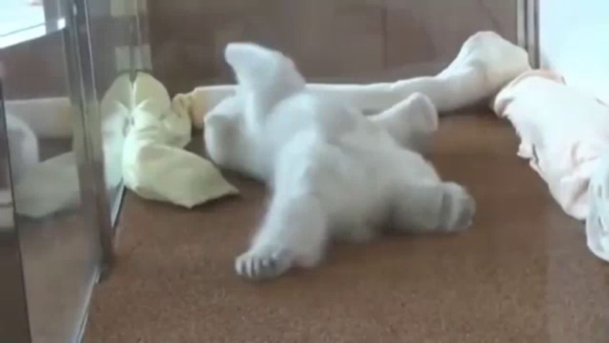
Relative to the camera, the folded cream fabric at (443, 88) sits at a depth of 3.3m.
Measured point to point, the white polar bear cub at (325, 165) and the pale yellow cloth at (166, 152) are 0.4m apart.
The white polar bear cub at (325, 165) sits 2.6m from the camera.
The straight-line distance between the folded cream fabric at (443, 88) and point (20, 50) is 1.3m.
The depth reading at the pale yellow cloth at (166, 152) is 2.9m.
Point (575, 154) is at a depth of 2.7m.
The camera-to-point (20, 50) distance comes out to 2.2m.
